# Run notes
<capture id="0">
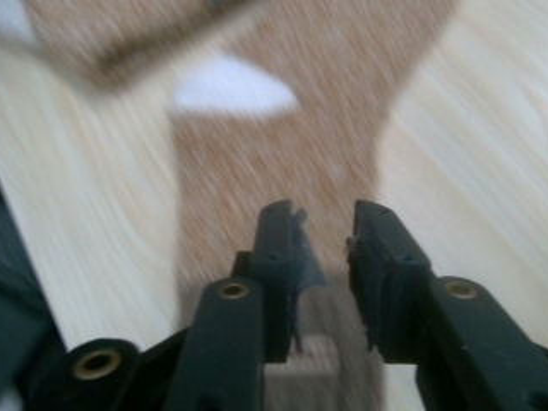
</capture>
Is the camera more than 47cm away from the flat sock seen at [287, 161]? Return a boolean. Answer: False
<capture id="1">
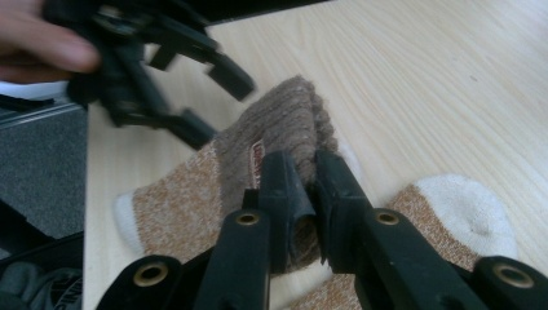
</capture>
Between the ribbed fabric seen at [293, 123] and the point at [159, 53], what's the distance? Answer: About 15.3cm, straight-line.
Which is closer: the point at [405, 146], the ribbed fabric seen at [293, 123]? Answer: Should be the ribbed fabric seen at [293, 123].
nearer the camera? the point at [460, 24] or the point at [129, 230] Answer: The point at [129, 230] is nearer.
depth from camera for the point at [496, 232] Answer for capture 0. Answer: The camera is 16.9cm from the point at [496, 232].
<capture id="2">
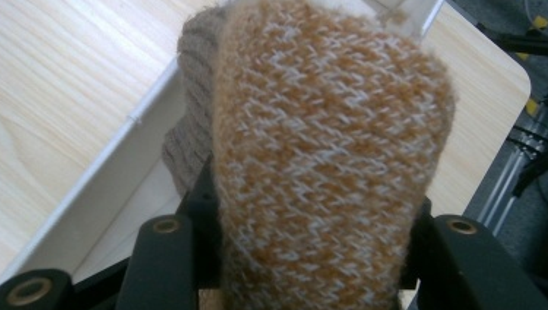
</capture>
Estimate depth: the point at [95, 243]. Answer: It's roughly 23.6cm from the lens.
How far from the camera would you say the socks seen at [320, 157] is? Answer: The socks seen at [320, 157] sit about 6.5cm away.
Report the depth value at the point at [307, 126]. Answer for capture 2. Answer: Around 6.5cm.
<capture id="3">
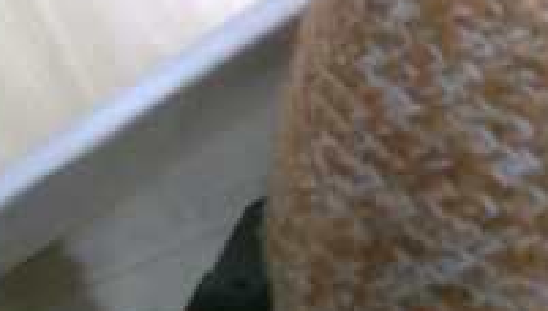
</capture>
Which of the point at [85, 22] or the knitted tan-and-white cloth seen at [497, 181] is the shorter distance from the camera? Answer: Should be the knitted tan-and-white cloth seen at [497, 181].
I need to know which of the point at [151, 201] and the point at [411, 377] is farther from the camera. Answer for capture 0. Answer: That's the point at [151, 201].
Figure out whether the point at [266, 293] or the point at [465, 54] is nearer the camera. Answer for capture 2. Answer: The point at [266, 293] is nearer.
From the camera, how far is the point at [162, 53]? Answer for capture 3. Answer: Around 20.5cm.
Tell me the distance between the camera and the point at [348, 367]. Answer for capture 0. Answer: Close to 15.5cm.
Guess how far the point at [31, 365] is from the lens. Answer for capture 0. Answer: It's about 24.2cm away.
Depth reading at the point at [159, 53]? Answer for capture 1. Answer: Estimated at 22.2cm.
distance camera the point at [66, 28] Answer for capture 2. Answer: About 25.2cm from the camera.
